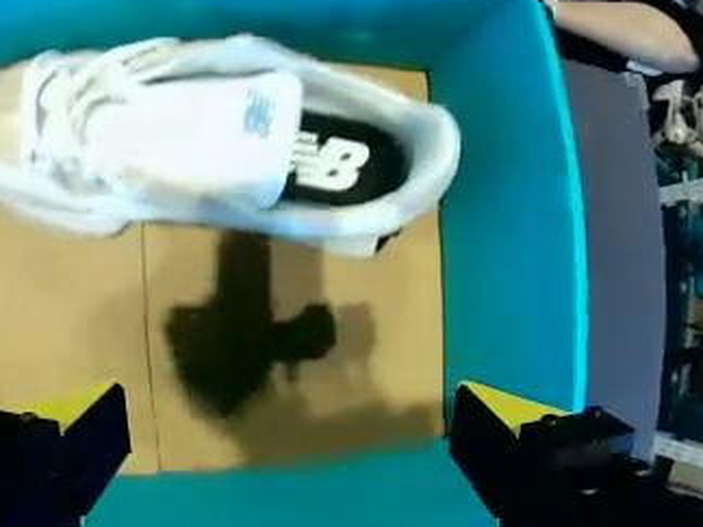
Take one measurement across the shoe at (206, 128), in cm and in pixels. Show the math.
True size ≈ 8.5 cm
Endpoints: (200, 222), (213, 40)
Size in the image = √((213 - 200)² + (222 - 40)²) = 182 px
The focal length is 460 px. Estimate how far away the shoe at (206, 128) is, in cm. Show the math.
Depth = focal length · true size / size in the image = 460 · 8.5 / 182 = 21.5 cm
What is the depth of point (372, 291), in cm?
31.1
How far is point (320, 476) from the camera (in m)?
0.268
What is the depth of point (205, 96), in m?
0.204
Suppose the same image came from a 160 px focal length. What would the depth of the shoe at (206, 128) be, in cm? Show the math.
Depth = focal length · true size / size in the image = 160 · 8.5 / 182 = 7.5 cm
